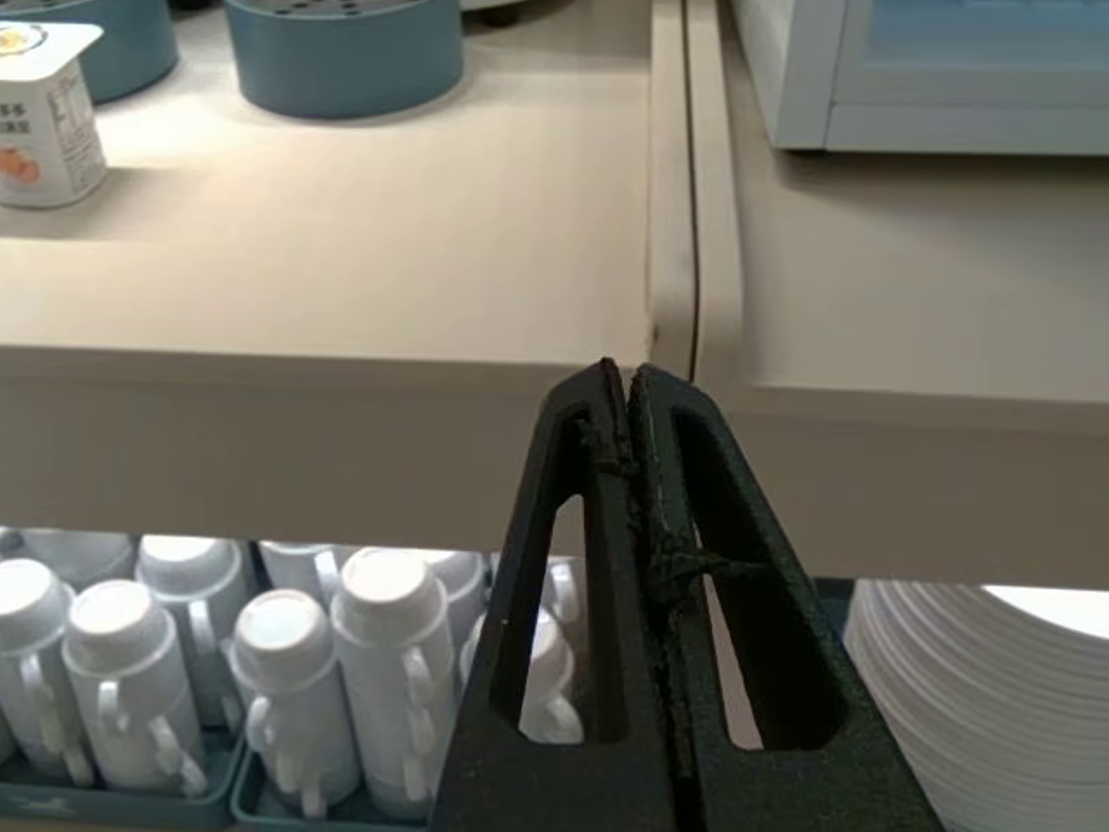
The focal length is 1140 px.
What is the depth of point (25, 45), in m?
0.466
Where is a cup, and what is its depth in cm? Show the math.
Position in the image: (18, 115)
Edges: (11, 19), (18, 206)
Size in the image = √((18 − 11)² + (206 − 19)²) = 187 px
Actual size ≈ 7.9 cm
Depth = focal length × actual size ÷ size in the image = 1140 × 7.9 ÷ 187 = 48.2 cm
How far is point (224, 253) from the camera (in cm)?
45.2
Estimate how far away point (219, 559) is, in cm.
77.8
